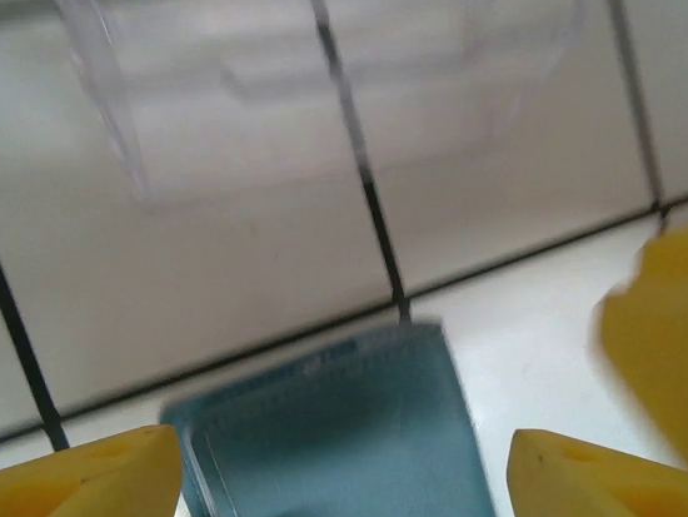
Query: Can you tell how far the card holder near (x=340, y=456) is from the camera (inches)? Return JSON.
Result: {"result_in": 4.9}
Query: How far does the camera sit from point (x=75, y=70) (inches)? Return JSON.
Result: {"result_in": 4.9}
Query: What distance separates point (x=222, y=359) from the camera (inches)? Return JSON.
Result: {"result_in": 5.3}
Query: Calculate the distance from point (x=75, y=70) to the card holder near (x=340, y=456). In inches, please. Return JSON.
Result: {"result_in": 4.7}
Query: Need depth of point (x=35, y=120) from the camera. In inches, please. Return JSON.
Result: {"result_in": 4.8}
